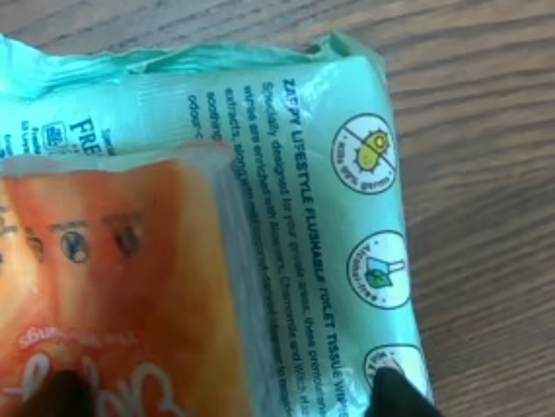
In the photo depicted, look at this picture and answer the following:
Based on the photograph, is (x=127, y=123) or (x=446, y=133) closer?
(x=127, y=123)

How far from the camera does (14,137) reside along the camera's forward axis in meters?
0.10

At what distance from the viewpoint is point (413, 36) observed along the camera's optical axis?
21.6cm

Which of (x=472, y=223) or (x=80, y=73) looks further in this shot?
(x=472, y=223)

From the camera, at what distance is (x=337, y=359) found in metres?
0.11

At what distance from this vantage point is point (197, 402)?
0.09m

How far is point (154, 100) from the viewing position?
3.91 inches

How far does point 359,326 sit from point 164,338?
0.04m

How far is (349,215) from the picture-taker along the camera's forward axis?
10.3 cm

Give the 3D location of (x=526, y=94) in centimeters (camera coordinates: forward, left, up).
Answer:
(22.3, -8.5, 3.9)

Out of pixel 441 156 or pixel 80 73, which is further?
pixel 441 156

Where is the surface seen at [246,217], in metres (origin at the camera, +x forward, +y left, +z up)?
(0.100, 0.005, -0.001)

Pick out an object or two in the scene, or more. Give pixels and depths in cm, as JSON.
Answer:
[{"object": "mint-green pack", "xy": [236, 102], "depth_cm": 9.9}, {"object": "crinkly orange packet", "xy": [80, 297], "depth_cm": 8.2}]

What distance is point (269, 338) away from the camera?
0.10 metres

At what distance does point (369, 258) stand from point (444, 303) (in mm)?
132

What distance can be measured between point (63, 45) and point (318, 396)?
147 mm

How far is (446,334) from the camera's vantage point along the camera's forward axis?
228 mm

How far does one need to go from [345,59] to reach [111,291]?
0.167 ft
